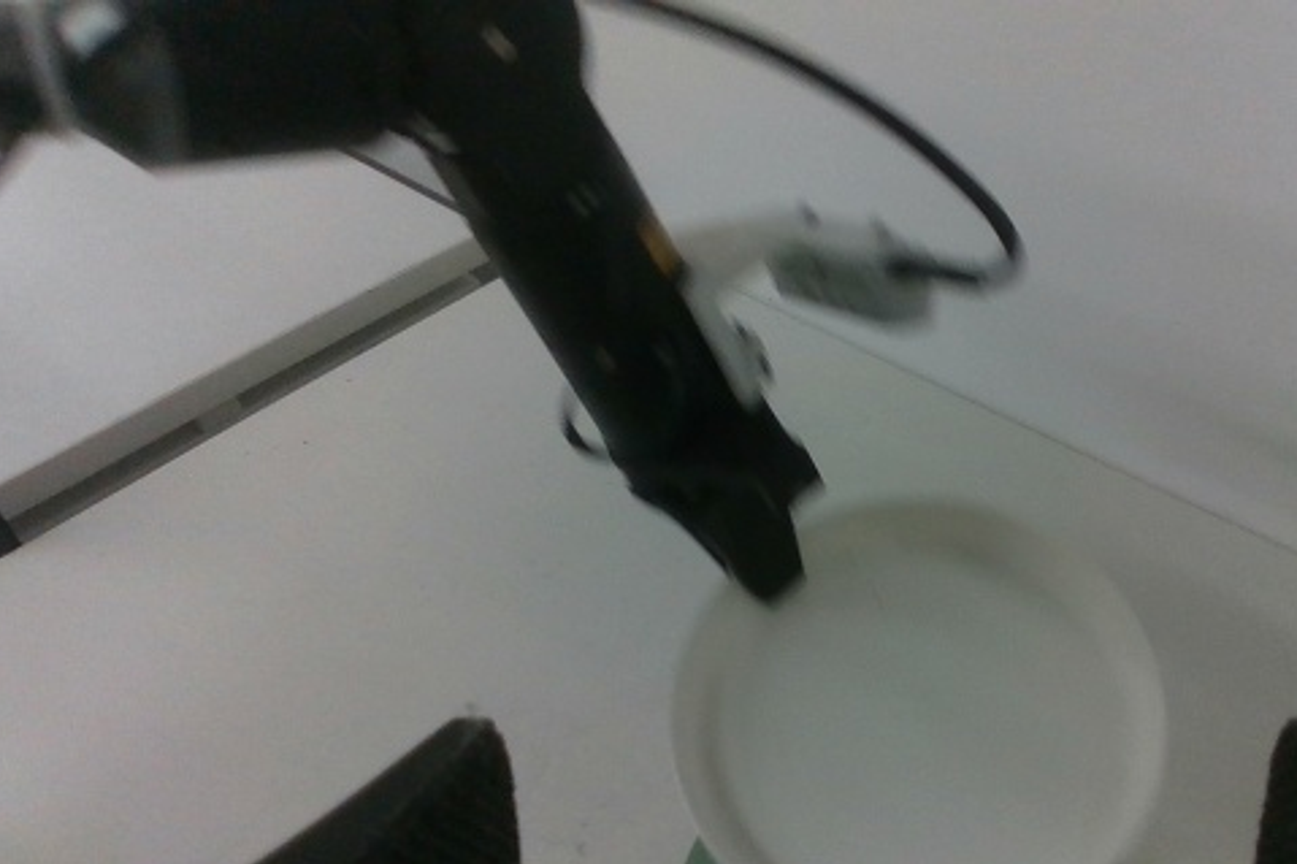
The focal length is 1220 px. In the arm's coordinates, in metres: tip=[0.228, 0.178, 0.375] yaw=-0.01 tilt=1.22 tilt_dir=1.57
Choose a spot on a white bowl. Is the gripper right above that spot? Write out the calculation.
White bowl: at (935, 719)
Where the gripper would land: below the picture
Gap right in the picture ~ 0.032 m
Gap up in the picture ~ 0.227 m
Picture right, in the arm's axes = (cos(yaw), sin(yaw)) = (cos(-0.01), sin(-0.01)) = (1.000, -0.010)
Picture up, in the arm's axes = (-sin(yaw), cos(yaw)) = (0.010, 1.000)
Move = gap right * picture right + gap up * picture up = 0.032 * (1.000, -0.010) + 0.227 * (0.010, 1.000) = (0.034, 0.227) m
Target = tip + move = (0.228, 0.178) + (0.034, 0.227) = (0.262, 0.405) m
Distance to move = sqrt(0.034**2 + 0.227**2) = 0.230 m
Lined up (within 0.02 m)? 0.230 >= 0.02, so no
